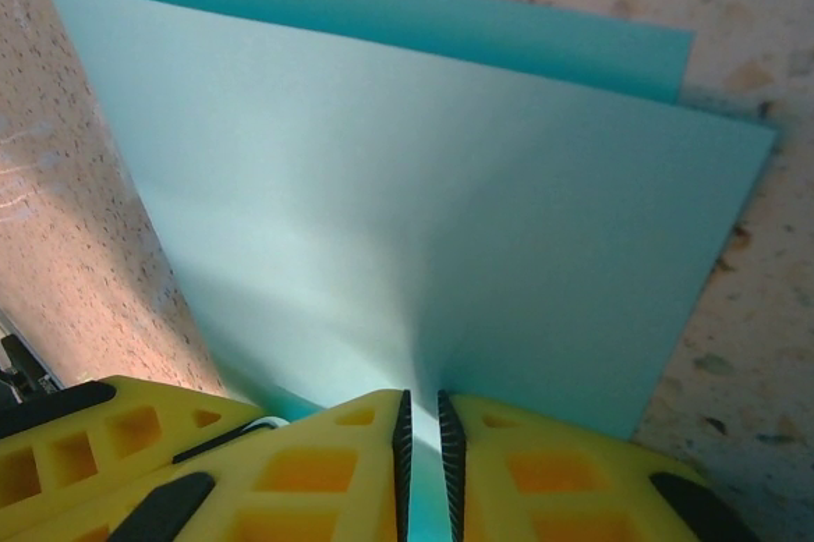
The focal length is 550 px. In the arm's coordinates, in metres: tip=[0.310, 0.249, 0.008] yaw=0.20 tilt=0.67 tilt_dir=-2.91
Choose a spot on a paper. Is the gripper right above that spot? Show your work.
Paper: at (381, 215)
Spot straight below the gripper: (435, 410)
Offset right in the image ≈ -0.007 m
Offset up in the image ≈ 0.036 m
Image right, in the arm's axes = (cos(yaw), sin(yaw)) = (cos(0.20), sin(0.20)) = (0.980, 0.199)
Image up, in the arm's axes = (-sin(yaw), cos(yaw)) = (-0.199, 0.980)
Move = offset right × image right + offset up × image up = -0.007 × (0.980, 0.199) + 0.036 × (-0.199, 0.980) = (-0.014, 0.034) m
Goal = tip + move = (0.310, 0.249) + (-0.014, 0.034) = (0.296, 0.283) m
Distance to move = √((-0.014)² + 0.034²) = 0.037 m
Lined up (within 0.02 m)? 0.037 ≥ 0.02, so no
